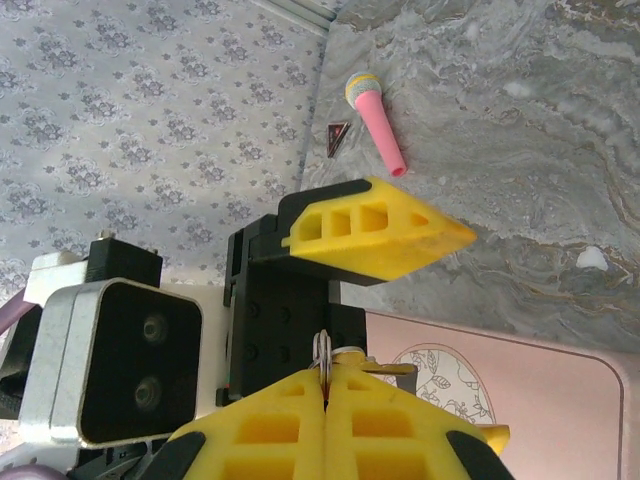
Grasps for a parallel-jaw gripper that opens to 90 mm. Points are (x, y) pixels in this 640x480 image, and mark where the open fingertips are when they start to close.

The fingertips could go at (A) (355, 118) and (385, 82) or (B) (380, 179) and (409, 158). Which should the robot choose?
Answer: A

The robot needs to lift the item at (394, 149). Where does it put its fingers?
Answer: [[367, 140], [398, 96]]

